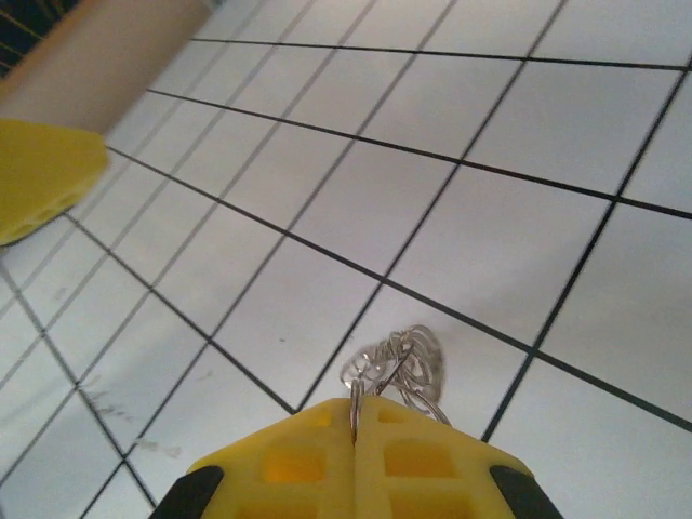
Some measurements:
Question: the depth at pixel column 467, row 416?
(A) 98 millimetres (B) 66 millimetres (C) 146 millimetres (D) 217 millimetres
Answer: D

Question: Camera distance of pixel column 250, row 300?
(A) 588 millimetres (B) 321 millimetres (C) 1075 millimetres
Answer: B

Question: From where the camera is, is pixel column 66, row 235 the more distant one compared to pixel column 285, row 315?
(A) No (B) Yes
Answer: B

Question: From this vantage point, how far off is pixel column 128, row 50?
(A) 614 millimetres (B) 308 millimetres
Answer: A

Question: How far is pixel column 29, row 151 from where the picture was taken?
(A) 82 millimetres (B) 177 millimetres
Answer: B

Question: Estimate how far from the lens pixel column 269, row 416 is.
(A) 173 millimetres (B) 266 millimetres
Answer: B

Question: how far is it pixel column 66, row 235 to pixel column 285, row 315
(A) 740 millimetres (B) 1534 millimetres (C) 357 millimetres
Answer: C

